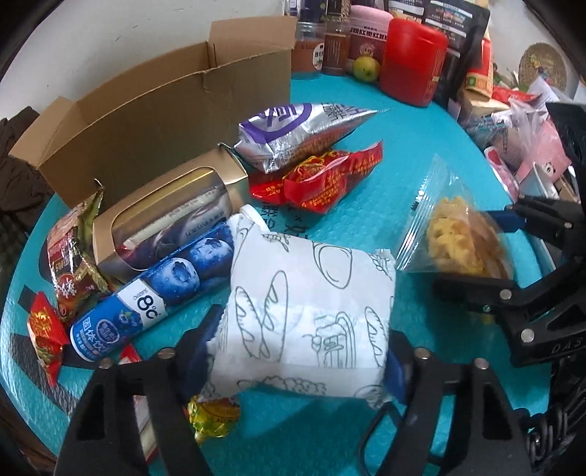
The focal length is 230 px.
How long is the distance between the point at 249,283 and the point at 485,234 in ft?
0.451

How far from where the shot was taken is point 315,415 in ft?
0.308

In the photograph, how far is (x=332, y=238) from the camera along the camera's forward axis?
0.486 feet

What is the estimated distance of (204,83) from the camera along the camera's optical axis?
0.398 feet

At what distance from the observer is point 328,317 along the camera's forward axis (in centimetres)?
7.7

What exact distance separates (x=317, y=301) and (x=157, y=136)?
0.161 metres

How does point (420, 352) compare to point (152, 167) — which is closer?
point (420, 352)

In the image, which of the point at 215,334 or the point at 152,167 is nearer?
the point at 215,334

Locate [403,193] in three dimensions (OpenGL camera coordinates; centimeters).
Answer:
(9.5, 4.6, -17.2)

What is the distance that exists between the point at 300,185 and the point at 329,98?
0.239 m

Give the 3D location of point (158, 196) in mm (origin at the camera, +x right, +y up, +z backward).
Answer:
(-75, 29, -108)

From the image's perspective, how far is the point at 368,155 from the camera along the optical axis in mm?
135

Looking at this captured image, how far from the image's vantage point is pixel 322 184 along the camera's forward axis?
119 millimetres

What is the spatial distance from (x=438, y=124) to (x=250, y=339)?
0.376 metres

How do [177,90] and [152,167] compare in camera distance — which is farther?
[152,167]

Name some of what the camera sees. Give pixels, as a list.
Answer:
- white wall (109, 44)

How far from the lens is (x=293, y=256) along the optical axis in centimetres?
8.6

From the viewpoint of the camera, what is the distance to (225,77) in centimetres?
12.7
